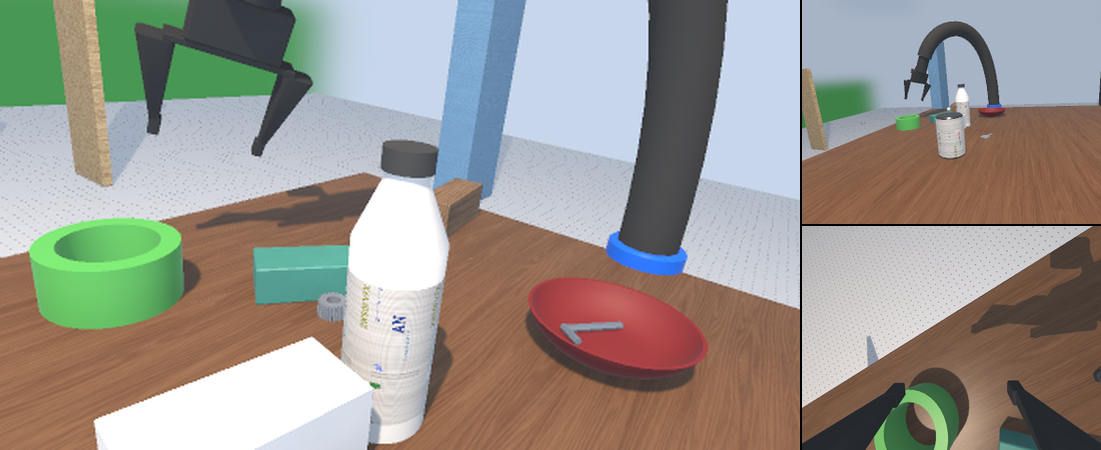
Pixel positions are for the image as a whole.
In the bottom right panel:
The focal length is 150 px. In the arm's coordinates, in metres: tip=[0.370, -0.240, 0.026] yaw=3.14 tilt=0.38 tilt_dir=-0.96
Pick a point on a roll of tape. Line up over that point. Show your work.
Roll of tape: pixel (940, 414)
Going straight down, the gripper lands at: (977, 371)
Gap right in the picture ≈ -0.041 m
Gap up in the picture ≈ -0.046 m
Picture right, in the arm's axes = (cos(yaw), sin(yaw)) = (cos(3.14), sin(3.14)) = (-1.000, 0.002)
Picture up, in the arm's axes = (-sin(yaw), cos(yaw)) = (-0.002, -1.000)
Move = gap right * picture right + gap up * picture up = -0.041 * (-1.000, 0.002) + (-0.046) * (-0.002, -1.000) = (0.041, 0.046) m
Goal = tip + move = (0.370, -0.240) + (0.041, 0.046) = (0.411, -0.194) m
Length of the move = sqrt(0.041^2 + 0.046^2) = 0.062 m
Lined up to begin with (within 0.02 m)? 0.062 >= 0.02, so no
